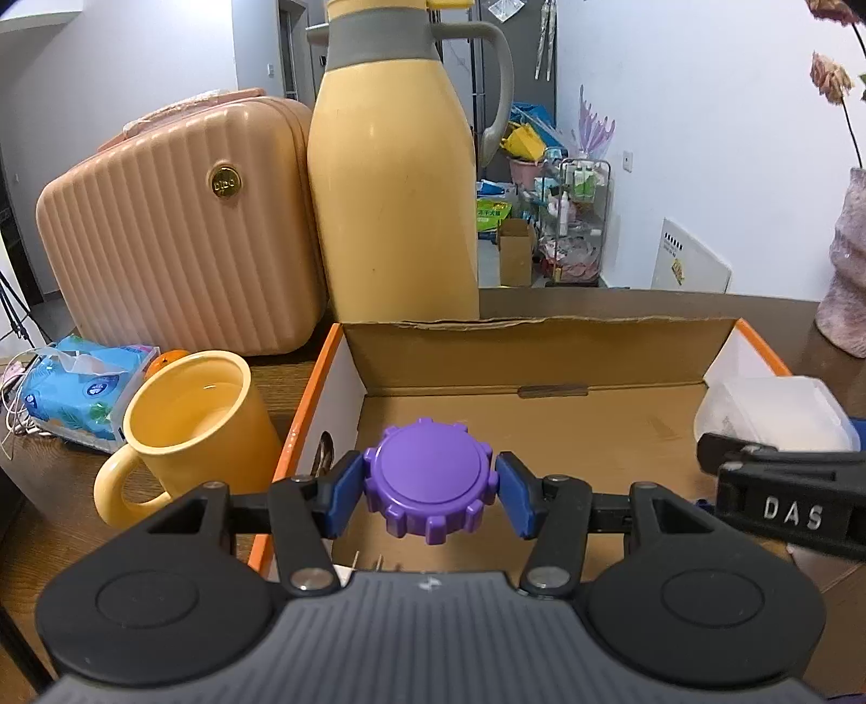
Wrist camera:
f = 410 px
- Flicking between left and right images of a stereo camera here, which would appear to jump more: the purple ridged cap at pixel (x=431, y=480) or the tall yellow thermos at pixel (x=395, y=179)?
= the purple ridged cap
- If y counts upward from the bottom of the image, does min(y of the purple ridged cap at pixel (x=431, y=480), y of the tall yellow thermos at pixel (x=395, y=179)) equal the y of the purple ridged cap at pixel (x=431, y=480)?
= yes
